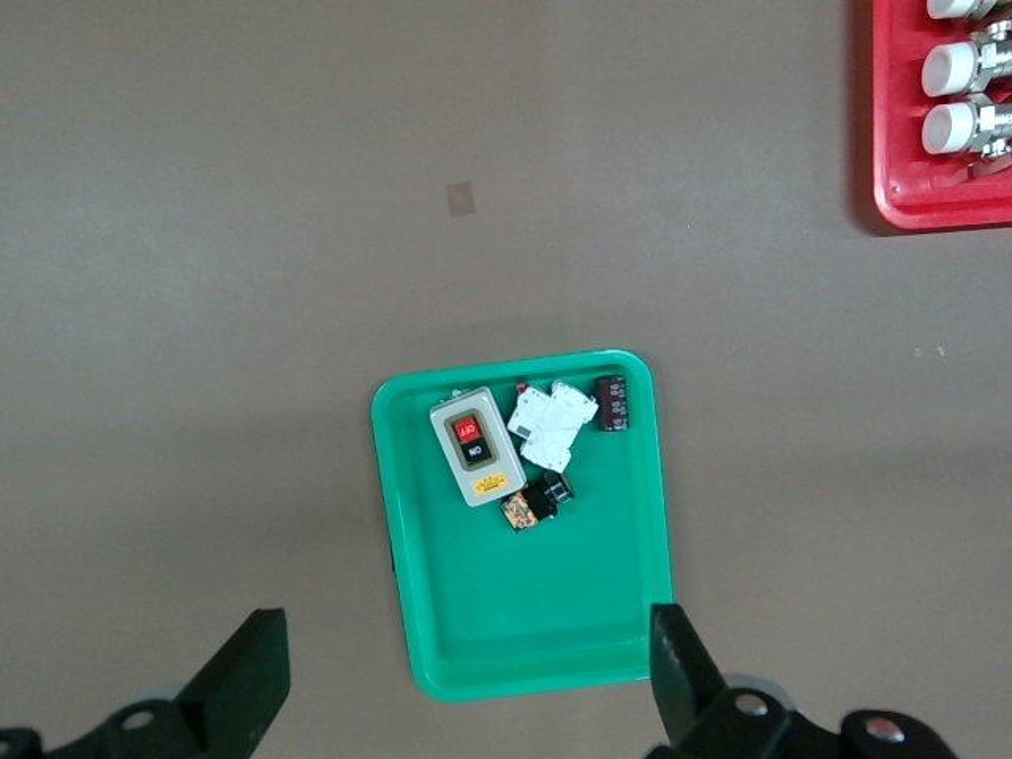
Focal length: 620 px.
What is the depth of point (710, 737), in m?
0.095
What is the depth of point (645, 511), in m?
0.601
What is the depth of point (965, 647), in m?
0.636
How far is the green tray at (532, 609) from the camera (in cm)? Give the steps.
Actual size ≈ 32.9 cm
Opposite edges: (507, 361), (547, 687)
Apparent size = √((547 − 507)² + (687 − 361)²) = 328 px
Depth = focal length × actual size ÷ apparent size = 620 × 32.9 ÷ 328 = 62.2 cm
